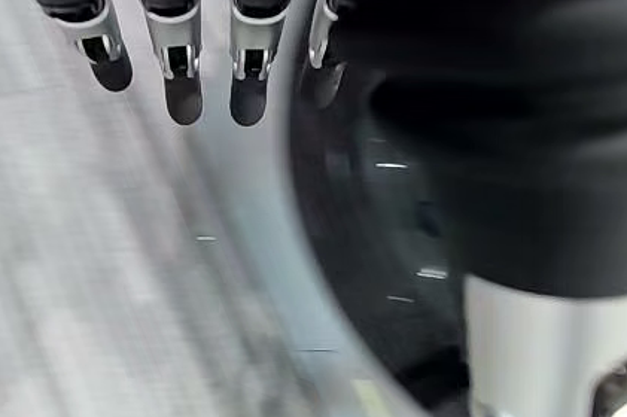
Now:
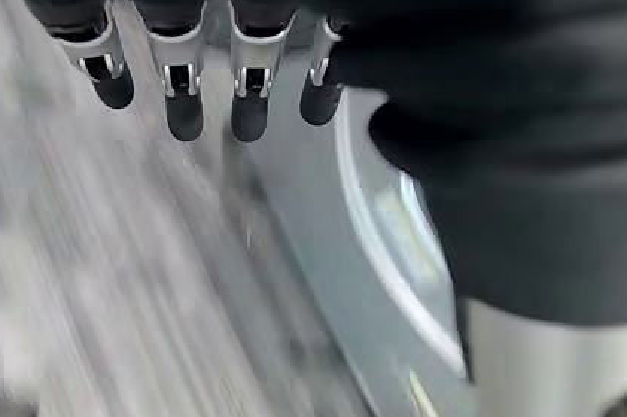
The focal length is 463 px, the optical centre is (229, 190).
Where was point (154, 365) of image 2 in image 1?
[99, 360]
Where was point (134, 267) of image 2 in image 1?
[83, 260]
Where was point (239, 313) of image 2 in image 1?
[189, 308]
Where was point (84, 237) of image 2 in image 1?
[30, 229]
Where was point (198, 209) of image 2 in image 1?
[151, 202]
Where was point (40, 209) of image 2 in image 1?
out of view
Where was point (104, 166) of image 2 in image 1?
[55, 156]
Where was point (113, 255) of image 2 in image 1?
[61, 247]
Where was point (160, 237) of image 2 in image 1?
[110, 230]
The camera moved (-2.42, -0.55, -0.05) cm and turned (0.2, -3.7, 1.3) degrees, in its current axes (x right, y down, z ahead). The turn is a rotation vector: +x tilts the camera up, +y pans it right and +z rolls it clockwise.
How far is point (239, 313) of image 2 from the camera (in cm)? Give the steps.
Match in image 1: (189, 308)
Lens distortion: small
With the camera's turn undone = (189, 308) rotated by (-0.2, 3.7, -1.3) degrees = (222, 310)
Disparity in x = 222 - 239 = -17 px
Pixels from centre = 222 - 229 = -7 px
Depth = (focal length · move right - pixels from centre · move ahead) / disparity = (463 · (-2.42) - (-7) · (-0.05)) / (-17) = (-1120.46 - 0.35) / (-17) = -1120.81 / (-17) = 65.9 cm
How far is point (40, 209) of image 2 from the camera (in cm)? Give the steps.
Match in image 1: out of view, so can't triangulate
Depth ≈ 62.2 cm
